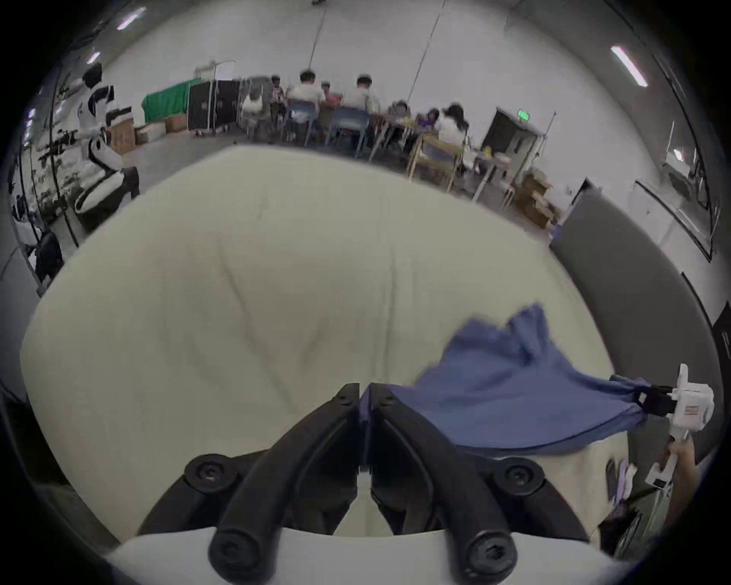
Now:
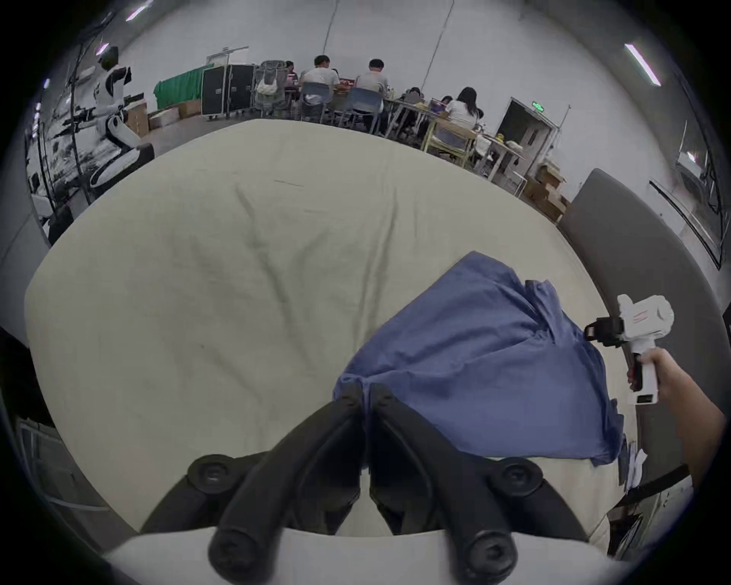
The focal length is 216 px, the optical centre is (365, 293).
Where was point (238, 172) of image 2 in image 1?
[222, 231]
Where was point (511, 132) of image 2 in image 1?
[497, 142]
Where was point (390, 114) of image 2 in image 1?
[377, 128]
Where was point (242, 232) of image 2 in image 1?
[235, 326]
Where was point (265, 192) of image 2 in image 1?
[253, 263]
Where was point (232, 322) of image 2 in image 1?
[245, 437]
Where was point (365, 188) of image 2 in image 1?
[358, 248]
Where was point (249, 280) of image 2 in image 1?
[252, 390]
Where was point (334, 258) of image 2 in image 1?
[334, 355]
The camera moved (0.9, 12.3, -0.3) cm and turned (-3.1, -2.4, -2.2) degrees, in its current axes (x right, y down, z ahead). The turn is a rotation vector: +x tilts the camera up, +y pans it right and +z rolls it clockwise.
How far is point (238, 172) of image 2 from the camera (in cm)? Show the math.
Match in image 1: (222, 231)
Lens distortion: too large to triangulate
Depth by eye ≈ 42.3 cm
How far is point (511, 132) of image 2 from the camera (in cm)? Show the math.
Match in image 1: (497, 142)
Lens distortion: too large to triangulate
Depth by eye ≈ 408.5 cm
